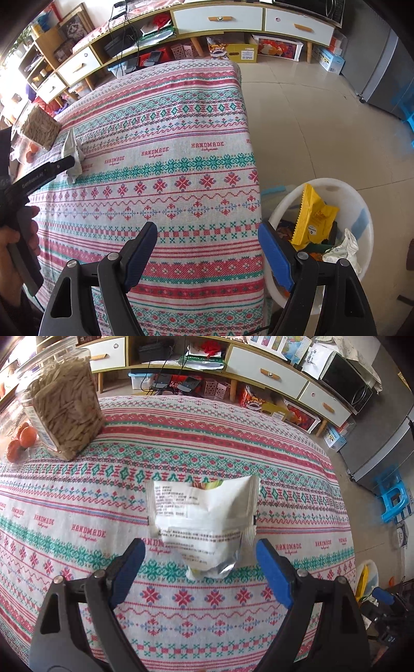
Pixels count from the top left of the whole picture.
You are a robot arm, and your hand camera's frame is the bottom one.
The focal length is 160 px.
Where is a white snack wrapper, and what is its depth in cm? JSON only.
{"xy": [205, 522], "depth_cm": 11.3}
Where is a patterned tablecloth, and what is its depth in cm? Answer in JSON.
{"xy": [77, 532], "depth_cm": 11.8}
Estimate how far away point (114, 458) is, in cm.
15.9
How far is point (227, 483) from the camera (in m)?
0.120
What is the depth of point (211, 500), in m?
0.117
